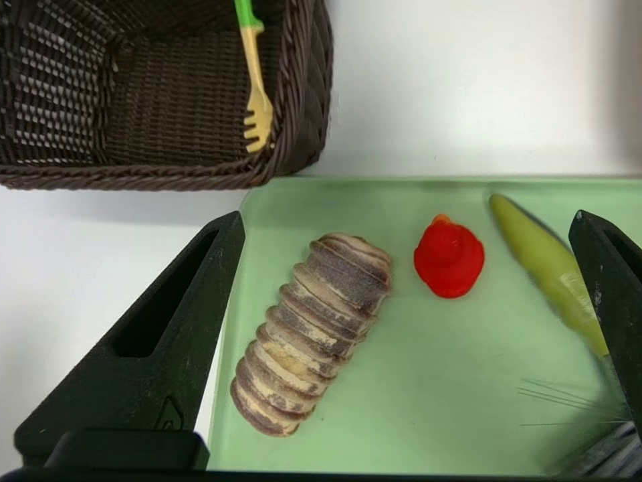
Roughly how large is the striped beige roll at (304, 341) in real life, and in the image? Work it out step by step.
Physical size: about 15.0 cm
Endpoints: (252, 426), (366, 241)
Apparent size = sqrt((366 - 252)^2 + (426 - 241)^2) = 217 px
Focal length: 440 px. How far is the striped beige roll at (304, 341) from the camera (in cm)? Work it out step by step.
Distance from the camera = focal length * physical size / apparent size = 440 * 15.0 / 217 = 30.4 cm
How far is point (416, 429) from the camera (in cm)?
29.8
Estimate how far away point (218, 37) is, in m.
0.402
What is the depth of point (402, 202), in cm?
32.6
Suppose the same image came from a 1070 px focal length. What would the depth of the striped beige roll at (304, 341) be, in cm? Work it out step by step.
Distance from the camera = focal length * physical size / apparent size = 1070 * 15.0 / 217 = 74.0 cm
